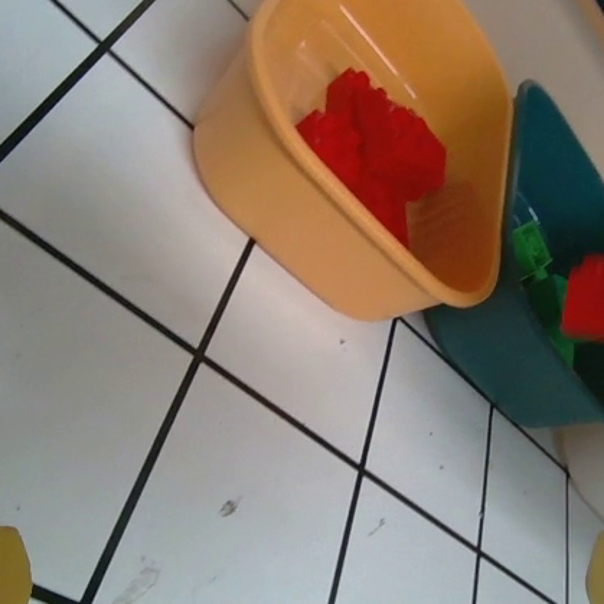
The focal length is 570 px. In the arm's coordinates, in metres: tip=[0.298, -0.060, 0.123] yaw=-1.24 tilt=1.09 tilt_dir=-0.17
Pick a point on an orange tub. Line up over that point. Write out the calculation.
Orange tub: at (423, 49)
Going straight down, the gripper lands at: (49, 579)
Offset right in the image ≈ 0.175 m
Offset up in the image ≈ 0.340 m
Image right, in the arm's axes = (cos(yaw), sin(yaw)) = (cos(-1.24), sin(-1.24)) = (0.325, -0.946)
Image up, in the arm's axes = (-sin(yaw), cos(yaw)) = (0.946, 0.325)
Move = offset right × image right + offset up × image up = 0.175 × (0.325, -0.946) + 0.340 × (0.946, 0.325) = (0.379, -0.055) m
Goal = tip + move = (0.298, -0.060) + (0.379, -0.055) = (0.677, -0.115) m
Distance to move = √(0.379² + (-0.055)²) = 0.383 m
Lined up before the move (within 0.02 m)? 0.383 ≥ 0.02, so no
